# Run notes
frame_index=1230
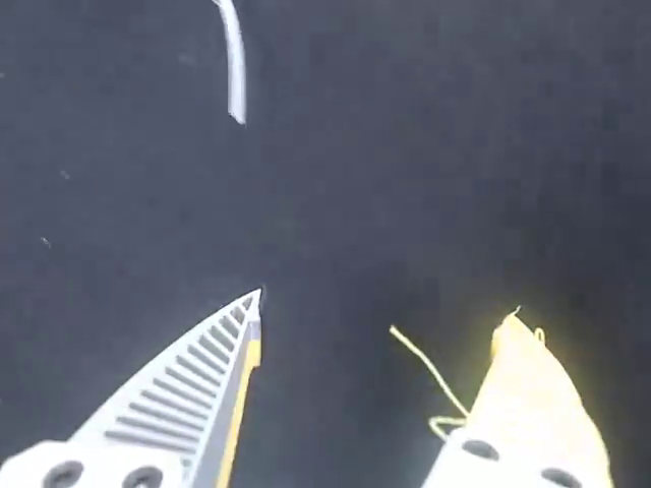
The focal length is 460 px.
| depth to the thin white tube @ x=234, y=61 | 19.6 cm |
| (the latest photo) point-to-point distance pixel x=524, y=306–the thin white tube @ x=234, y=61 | 15.9 cm |
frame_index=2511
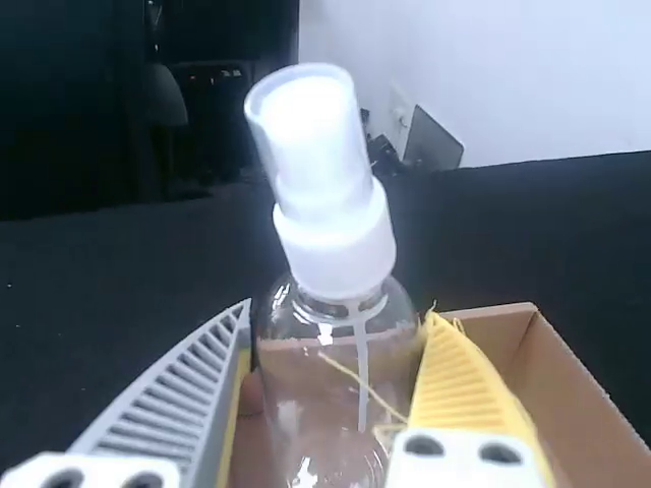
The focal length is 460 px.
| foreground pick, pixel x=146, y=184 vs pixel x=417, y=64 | pixel x=146, y=184 |
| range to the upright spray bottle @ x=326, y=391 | 10.6 cm |
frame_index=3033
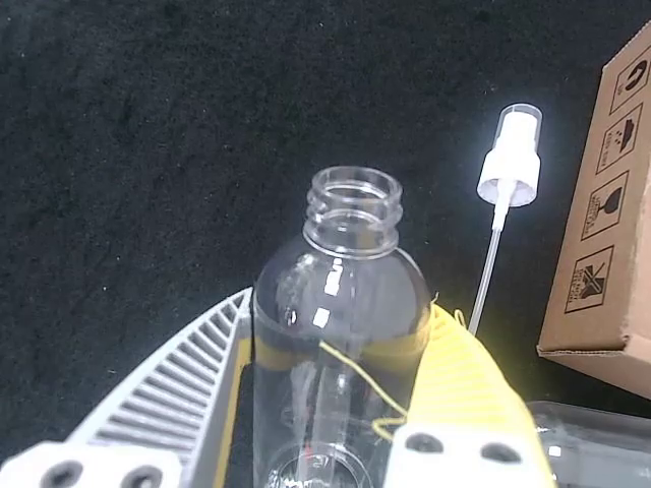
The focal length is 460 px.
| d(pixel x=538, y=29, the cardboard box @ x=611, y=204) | 11.1 cm |
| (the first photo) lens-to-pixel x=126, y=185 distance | 20.1 cm |
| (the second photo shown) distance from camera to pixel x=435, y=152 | 130.0 cm |
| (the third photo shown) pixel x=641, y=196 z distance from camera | 15.6 cm |
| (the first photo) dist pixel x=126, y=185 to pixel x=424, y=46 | 13.9 cm |
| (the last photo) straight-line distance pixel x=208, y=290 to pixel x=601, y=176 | 16.7 cm |
